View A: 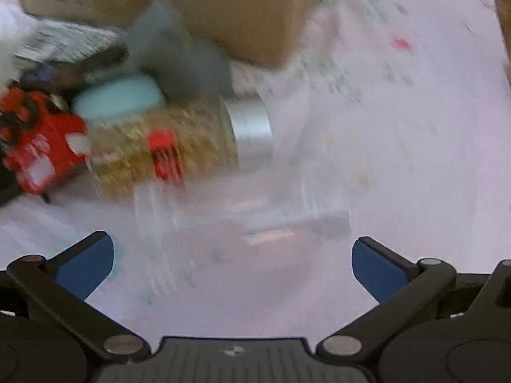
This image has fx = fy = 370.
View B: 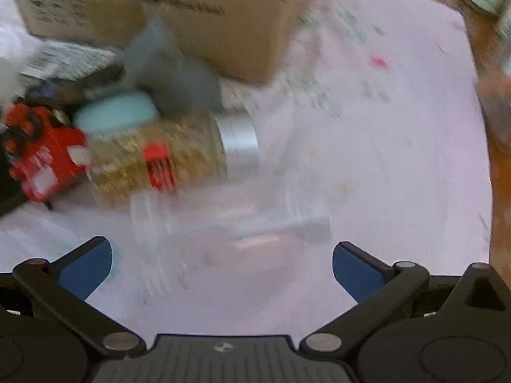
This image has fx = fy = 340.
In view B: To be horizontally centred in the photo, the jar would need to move right.
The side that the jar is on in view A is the left.
